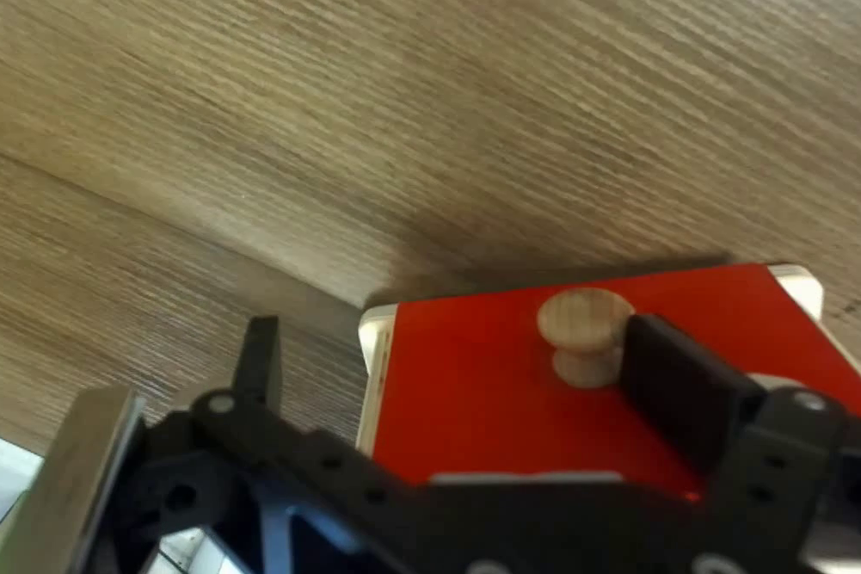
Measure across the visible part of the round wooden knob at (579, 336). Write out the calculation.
Real size ≈ 2.8 cm
Opposite edges: (567, 383), (592, 288)
Apparent size = √((592 − 567)² + (383 − 288)²) = 98 px
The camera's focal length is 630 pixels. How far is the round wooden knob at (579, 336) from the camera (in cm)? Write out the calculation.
Distance = focal length × real size / apparent size = 630 × 2.8 / 98 = 18.0 cm
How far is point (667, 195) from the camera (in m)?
0.20
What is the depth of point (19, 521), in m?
0.09
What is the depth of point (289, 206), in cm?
22.5
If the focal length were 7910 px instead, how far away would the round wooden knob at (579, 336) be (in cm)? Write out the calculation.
Distance = focal length × real size / apparent size = 7910 × 2.8 / 98 = 226.0 cm
